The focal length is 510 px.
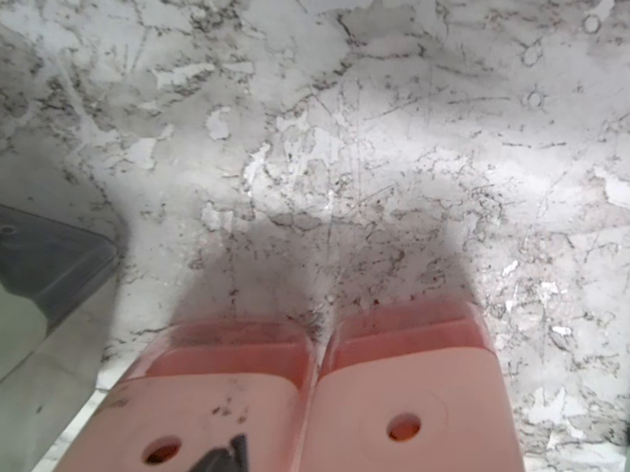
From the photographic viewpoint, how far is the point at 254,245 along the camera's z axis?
174 mm

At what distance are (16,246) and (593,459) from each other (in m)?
0.21

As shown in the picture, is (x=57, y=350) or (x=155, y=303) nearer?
(x=57, y=350)

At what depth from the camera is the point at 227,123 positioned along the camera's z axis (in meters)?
0.16

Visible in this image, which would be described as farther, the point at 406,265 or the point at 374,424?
the point at 406,265

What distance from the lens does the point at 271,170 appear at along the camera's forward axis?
163mm

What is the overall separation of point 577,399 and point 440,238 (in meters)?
0.08

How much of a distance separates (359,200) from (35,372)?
0.09m

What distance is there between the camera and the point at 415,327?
0.526 feet

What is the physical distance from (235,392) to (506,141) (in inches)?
4.05

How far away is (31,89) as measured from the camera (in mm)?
165

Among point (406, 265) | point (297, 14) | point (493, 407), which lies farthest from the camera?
point (406, 265)

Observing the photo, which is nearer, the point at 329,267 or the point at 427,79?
the point at 427,79

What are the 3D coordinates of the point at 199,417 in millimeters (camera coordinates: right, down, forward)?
(-26, 42, 140)

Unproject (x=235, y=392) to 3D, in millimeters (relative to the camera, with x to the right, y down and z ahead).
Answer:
(-19, 38, 146)

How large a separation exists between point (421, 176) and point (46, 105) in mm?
113

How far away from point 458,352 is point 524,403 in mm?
67

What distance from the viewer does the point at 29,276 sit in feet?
0.49

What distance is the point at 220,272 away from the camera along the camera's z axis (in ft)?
0.59

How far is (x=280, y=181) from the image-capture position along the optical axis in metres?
0.16

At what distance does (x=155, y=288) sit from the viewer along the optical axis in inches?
7.32

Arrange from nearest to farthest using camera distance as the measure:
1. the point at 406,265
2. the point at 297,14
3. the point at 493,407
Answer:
the point at 493,407 → the point at 297,14 → the point at 406,265

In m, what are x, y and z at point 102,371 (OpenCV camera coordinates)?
(-0.070, 0.043, 0.201)
